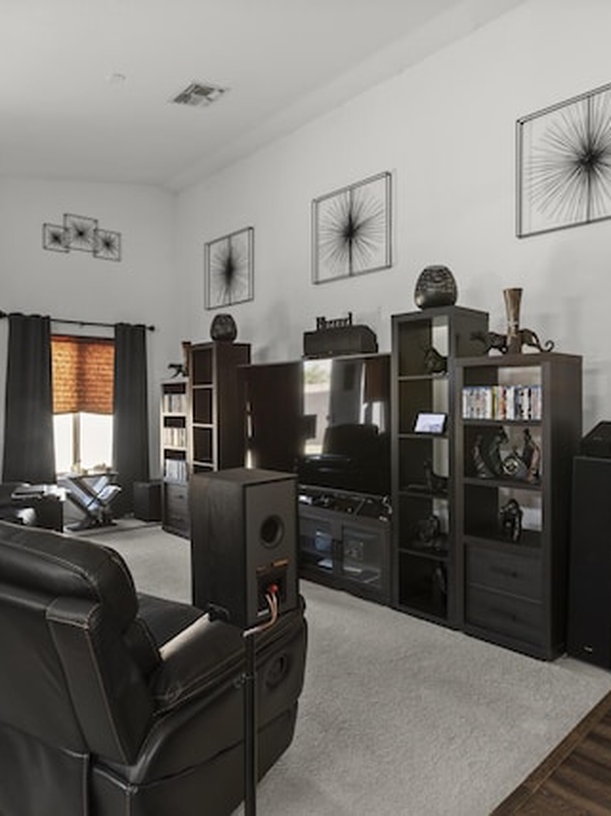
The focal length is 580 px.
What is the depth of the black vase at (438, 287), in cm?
343.4
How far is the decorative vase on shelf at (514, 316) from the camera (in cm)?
318.4
